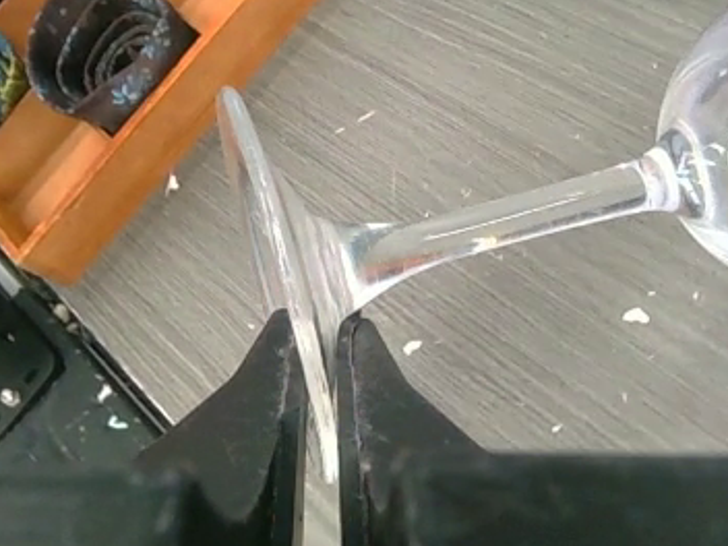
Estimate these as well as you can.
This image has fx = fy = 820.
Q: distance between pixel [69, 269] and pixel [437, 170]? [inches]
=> 9.1in
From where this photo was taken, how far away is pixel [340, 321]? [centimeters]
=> 13.3cm
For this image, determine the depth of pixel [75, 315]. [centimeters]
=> 49.0cm
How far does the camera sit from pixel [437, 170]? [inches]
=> 17.1in
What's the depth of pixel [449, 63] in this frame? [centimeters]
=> 45.3cm
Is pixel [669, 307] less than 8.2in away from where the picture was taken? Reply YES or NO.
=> NO
